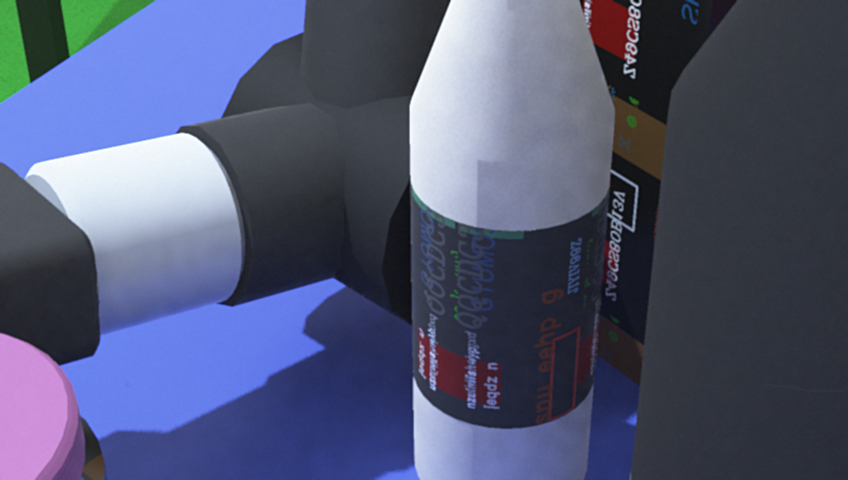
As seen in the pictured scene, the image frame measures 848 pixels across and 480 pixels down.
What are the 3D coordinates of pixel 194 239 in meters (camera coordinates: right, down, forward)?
(-0.071, 0.000, 0.446)

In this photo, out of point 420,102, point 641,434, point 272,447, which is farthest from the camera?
point 272,447

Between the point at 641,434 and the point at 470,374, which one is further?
the point at 470,374

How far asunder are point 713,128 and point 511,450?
0.855ft

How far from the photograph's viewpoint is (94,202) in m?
0.432

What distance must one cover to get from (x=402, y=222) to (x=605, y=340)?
0.362ft

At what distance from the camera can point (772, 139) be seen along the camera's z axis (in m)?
0.198

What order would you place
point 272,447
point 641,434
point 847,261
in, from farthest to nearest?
point 272,447, point 641,434, point 847,261

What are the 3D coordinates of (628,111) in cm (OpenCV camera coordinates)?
(6.8, -4.3, 47.8)

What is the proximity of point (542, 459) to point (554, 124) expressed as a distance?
122 mm

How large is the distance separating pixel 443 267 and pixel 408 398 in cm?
11.1

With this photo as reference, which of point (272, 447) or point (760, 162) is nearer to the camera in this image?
point (760, 162)

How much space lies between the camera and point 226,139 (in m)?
0.462

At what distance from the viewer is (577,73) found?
1.296 ft

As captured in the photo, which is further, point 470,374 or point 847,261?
point 470,374

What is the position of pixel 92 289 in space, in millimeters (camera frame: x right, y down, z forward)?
(-97, 14, 420)

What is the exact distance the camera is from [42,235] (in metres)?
0.413

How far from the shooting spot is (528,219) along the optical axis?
406 millimetres

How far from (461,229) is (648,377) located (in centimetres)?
17.2

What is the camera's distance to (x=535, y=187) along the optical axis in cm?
40.0

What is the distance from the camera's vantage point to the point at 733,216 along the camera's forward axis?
0.202 metres

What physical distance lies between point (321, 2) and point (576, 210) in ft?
0.432

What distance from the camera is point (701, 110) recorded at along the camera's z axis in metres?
0.213
